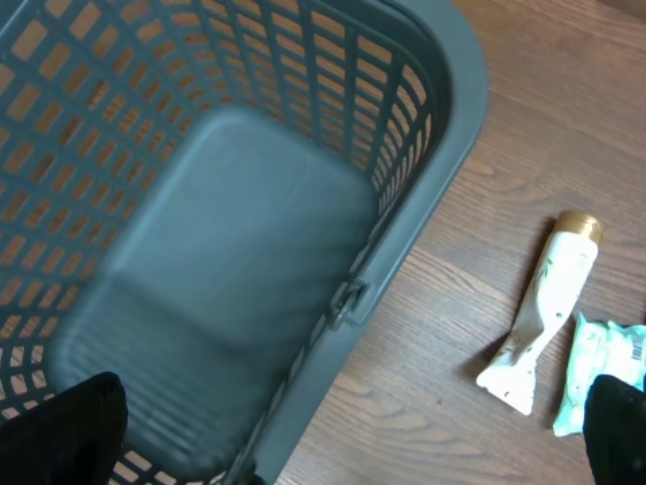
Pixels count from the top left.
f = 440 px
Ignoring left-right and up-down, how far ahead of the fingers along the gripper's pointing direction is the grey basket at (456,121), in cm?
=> 12.7 cm ahead.
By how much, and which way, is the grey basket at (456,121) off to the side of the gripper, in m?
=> From here, 0.048 m right.
